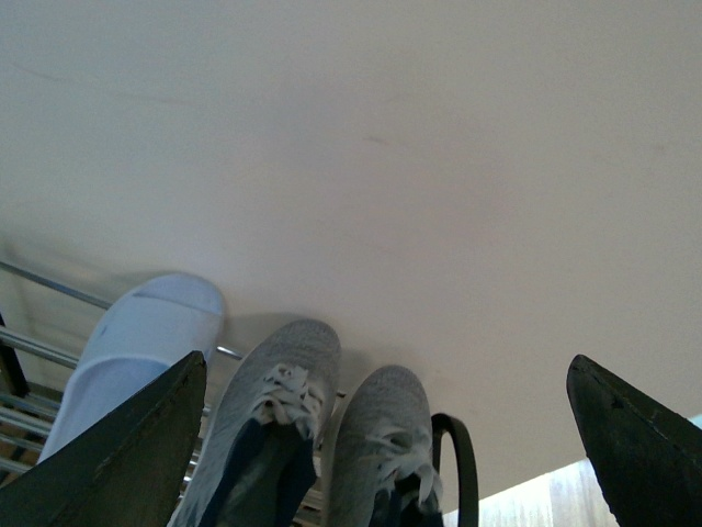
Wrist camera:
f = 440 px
If a sheet were pulled sideways across the picture so it covered the grey knit sneaker located at (381, 480) before the shoe located at (255, 474), which side would it come from, right or left?
[A] right
[B] left
A
Which way should I push the grey knit sneaker located at (381, 480) to get it farther from the shoe located at (255, 474): left or right, from the camera's view?
[A] left
[B] right
B
